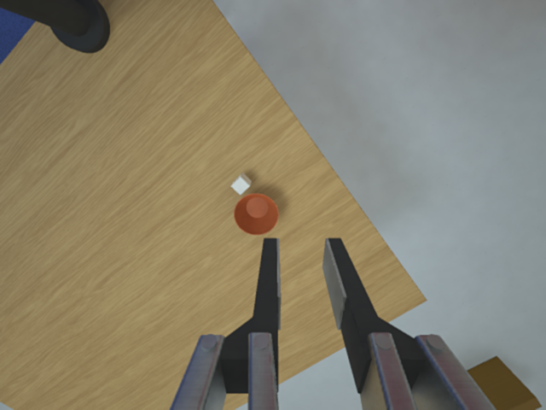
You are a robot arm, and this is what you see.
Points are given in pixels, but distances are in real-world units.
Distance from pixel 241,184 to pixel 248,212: 8.0 cm
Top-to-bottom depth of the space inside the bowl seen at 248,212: 4.1 cm
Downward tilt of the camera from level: 71°
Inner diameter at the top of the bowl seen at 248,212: 8.6 cm
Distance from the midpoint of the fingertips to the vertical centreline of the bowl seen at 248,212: 12.3 cm
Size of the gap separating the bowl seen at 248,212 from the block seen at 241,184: 0.6 cm
